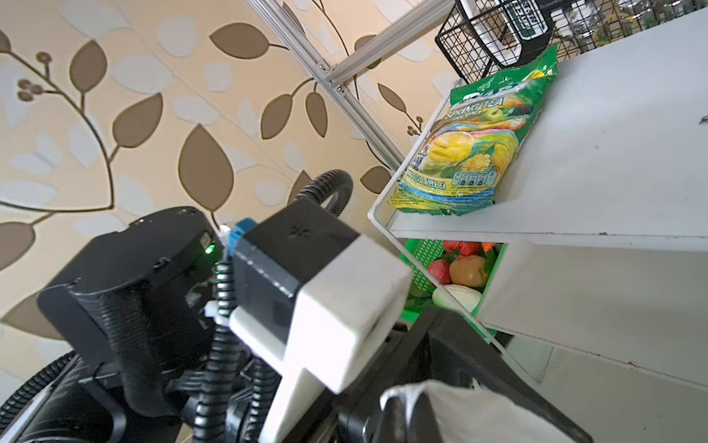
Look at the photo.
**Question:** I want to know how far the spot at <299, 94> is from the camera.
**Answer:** 85.6 centimetres.

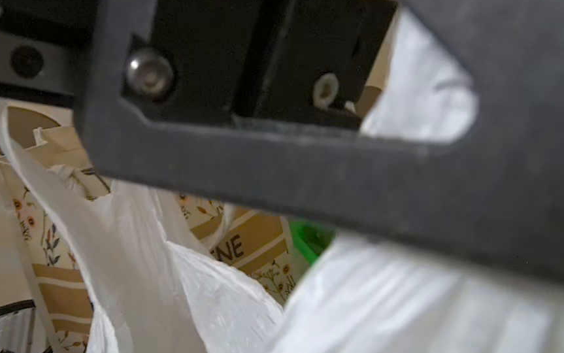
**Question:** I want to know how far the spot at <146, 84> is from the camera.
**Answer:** 7.0 centimetres.

